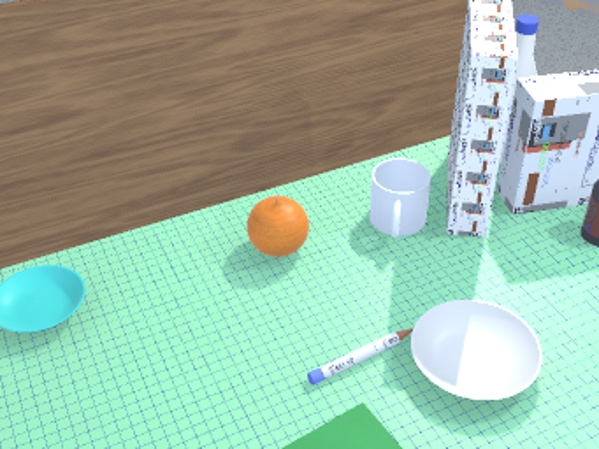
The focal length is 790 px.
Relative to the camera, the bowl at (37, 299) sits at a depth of 1.009m.
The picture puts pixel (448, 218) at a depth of 1.076m.
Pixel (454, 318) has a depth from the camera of 0.957m.
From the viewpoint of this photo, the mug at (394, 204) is 1.043m away.
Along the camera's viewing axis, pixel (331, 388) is 0.898m out.
